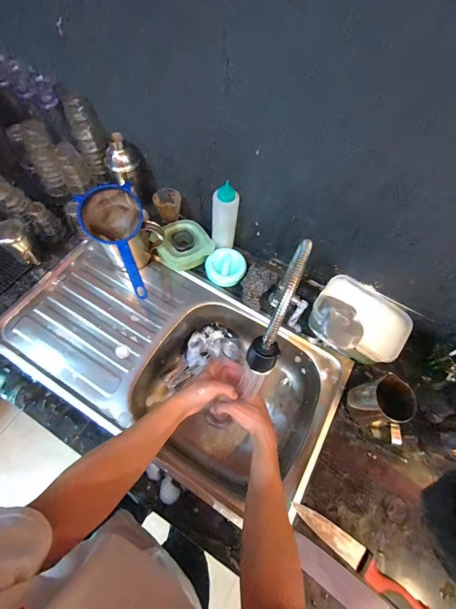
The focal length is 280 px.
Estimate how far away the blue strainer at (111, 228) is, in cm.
59.7
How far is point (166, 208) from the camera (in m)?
0.728
